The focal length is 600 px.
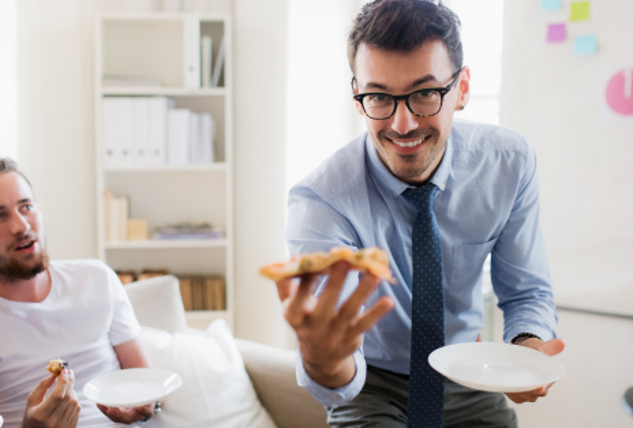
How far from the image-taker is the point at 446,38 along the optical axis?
1.33 m

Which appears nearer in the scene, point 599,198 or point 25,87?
point 599,198

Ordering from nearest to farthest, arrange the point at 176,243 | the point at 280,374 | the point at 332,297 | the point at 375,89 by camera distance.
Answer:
the point at 332,297 → the point at 375,89 → the point at 280,374 → the point at 176,243

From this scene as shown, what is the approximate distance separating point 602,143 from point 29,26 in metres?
3.06

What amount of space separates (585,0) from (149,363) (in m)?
2.14

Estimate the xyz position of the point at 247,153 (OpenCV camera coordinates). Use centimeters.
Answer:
(-40, -35, 348)

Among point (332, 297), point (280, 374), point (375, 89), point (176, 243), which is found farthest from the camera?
point (176, 243)

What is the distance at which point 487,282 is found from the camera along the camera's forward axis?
2759 millimetres

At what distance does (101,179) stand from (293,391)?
6.24 ft

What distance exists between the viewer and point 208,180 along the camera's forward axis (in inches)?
143

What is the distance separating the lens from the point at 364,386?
1458mm

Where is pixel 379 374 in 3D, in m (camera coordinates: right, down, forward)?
(0.16, 0.39, 1.47)

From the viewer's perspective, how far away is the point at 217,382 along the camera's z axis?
1965 mm

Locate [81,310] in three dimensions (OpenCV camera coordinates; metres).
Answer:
(-0.67, 0.27, 1.77)

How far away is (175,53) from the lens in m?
3.56

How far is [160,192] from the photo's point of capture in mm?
3636

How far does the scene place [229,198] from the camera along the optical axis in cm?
338

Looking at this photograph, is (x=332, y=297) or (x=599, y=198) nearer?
(x=332, y=297)

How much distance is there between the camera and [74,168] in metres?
3.55

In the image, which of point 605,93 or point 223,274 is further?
point 223,274

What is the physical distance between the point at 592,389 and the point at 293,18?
2341mm

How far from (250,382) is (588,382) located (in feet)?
4.74

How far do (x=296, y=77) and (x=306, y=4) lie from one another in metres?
0.41
